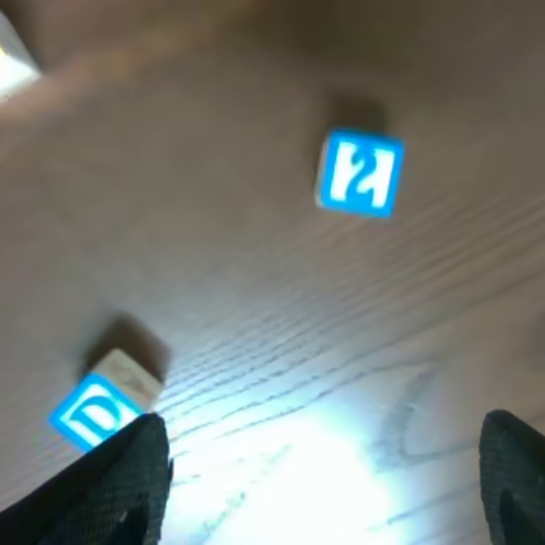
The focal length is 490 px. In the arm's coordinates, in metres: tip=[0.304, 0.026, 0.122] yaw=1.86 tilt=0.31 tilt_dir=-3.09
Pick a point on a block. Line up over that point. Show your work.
Block: pixel (361, 168)
Spot straight below the gripper: (297, 308)
Gap right in the picture ≈ 0.023 m
Gap up in the picture ≈ 0.061 m
Picture right, in the arm's axes = (cos(yaw), sin(yaw)) = (cos(1.86), sin(1.86)) = (-0.285, 0.958)
Picture up, in the arm's axes = (-sin(yaw), cos(yaw)) = (-0.958, -0.285)
Move = gap right * picture right + gap up * picture up = 0.023 * (-0.285, 0.958) + 0.061 * (-0.958, -0.285) = (-0.065, 0.005) m
New position = tip + move = (0.304, 0.026) + (-0.065, 0.005) = (0.239, 0.031) m
Distance to move = sqrt((-0.065)^2 + 0.005^2) = 0.065 m
Lined up before the move (within 0.02 m)? 0.065 >= 0.02, so no
